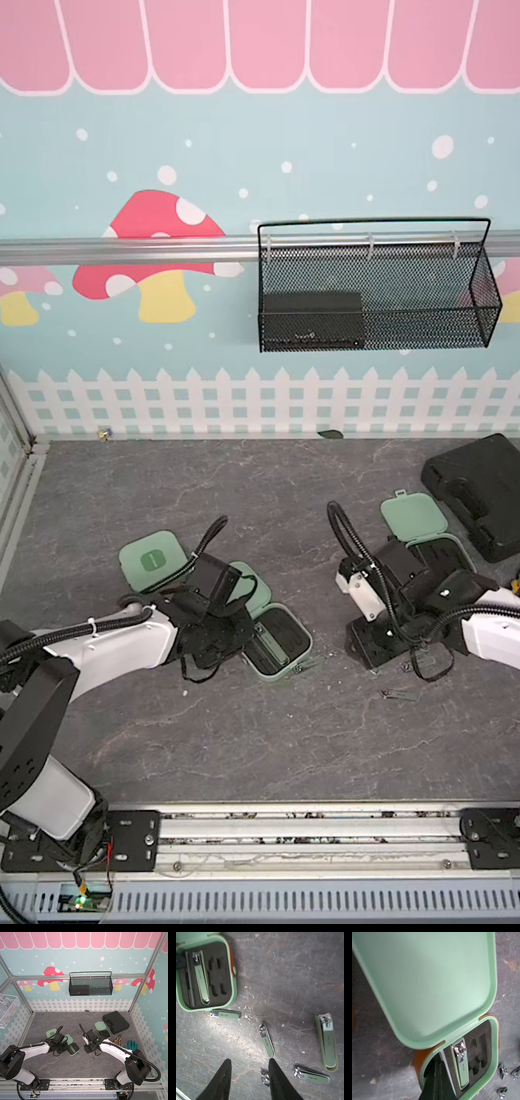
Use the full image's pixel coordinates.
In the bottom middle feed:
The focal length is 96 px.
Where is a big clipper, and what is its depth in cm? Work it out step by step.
Pixel: (327, 1042)
Endpoints: (322, 1014), (332, 1071)
Size in pixels = √((332 − 322)² + (1071 − 1014)²) = 58 px
Physical size ≈ 9.0 cm
Distance = focal length × physical size ÷ size in pixels = 96 × 9.0 ÷ 58 = 14.9 cm
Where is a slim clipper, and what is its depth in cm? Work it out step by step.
Pixel: (225, 1015)
Endpoints: (210, 1012), (241, 1015)
Size in pixels = √((241 − 210)² + (1015 − 1012)²) = 31 px
Physical size ≈ 6.1 cm
Distance = focal length × physical size ÷ size in pixels = 96 × 6.1 ÷ 31 = 18.9 cm
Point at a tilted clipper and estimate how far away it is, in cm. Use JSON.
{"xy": [266, 1040], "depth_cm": 17.0}
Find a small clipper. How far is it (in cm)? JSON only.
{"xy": [265, 1077], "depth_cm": 17.4}
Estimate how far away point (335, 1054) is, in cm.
14.9
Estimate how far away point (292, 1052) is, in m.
0.16
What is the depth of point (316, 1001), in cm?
15.2
